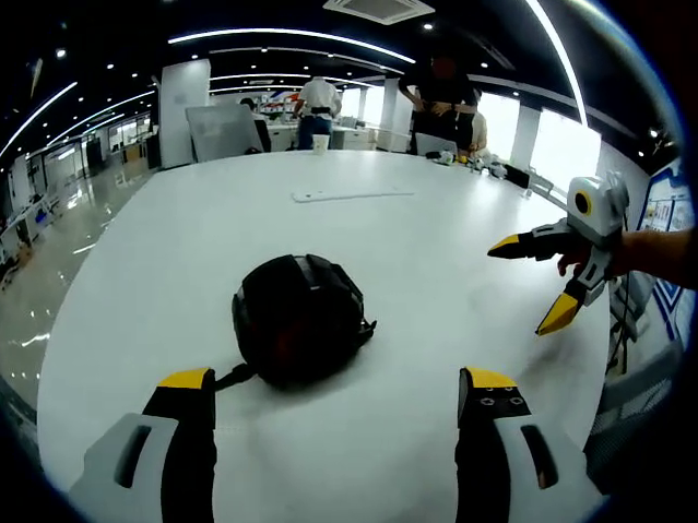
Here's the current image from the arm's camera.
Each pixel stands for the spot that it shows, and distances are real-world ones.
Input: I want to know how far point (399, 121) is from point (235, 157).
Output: Approx. 557.7 cm.
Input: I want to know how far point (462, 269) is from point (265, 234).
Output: Approx. 29.9 cm.
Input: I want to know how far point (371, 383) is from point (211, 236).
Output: Approx. 31.0 cm.
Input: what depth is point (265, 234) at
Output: Approx. 33.1 cm.
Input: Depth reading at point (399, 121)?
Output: Approx. 505.8 cm.
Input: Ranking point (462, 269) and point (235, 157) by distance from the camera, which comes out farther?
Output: Point (235, 157).
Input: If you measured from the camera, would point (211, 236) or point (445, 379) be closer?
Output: Point (445, 379).
